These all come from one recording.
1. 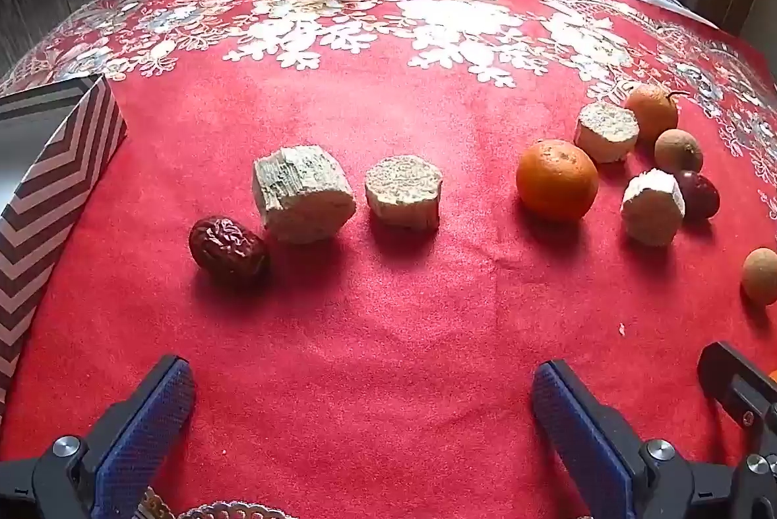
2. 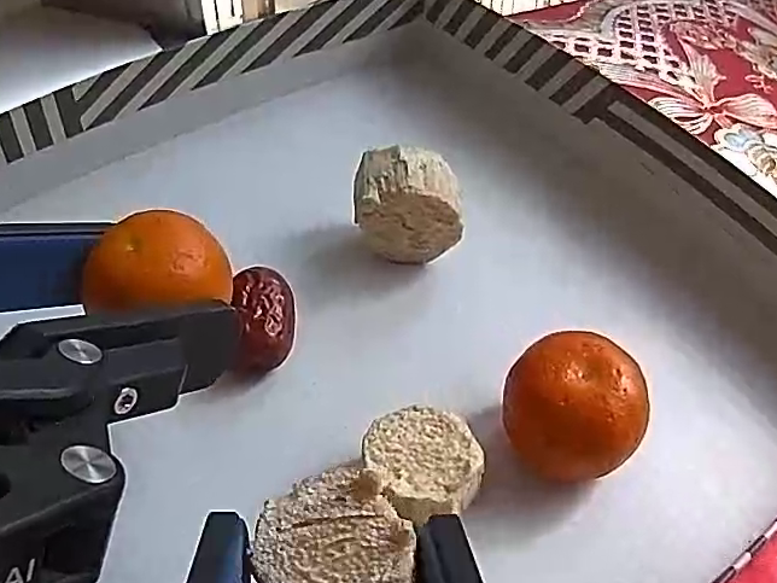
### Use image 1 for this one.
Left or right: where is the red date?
Left

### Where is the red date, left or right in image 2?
Left

